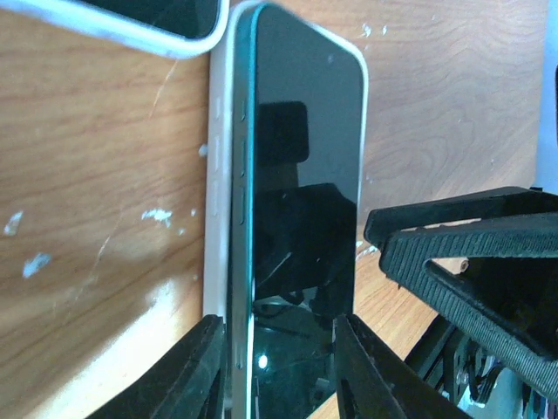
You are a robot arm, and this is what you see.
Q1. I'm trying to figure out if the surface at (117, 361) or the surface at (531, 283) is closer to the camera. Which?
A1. surface at (117, 361)

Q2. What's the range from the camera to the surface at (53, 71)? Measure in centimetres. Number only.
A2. 8.0

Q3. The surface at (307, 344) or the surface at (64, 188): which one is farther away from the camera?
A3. surface at (307, 344)

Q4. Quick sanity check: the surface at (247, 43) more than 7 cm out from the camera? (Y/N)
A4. Y

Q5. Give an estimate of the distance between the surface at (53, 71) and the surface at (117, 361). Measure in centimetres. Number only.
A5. 8.0

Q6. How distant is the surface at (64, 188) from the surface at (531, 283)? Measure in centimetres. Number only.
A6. 16.3

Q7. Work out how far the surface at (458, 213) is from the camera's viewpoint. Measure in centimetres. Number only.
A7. 15.8

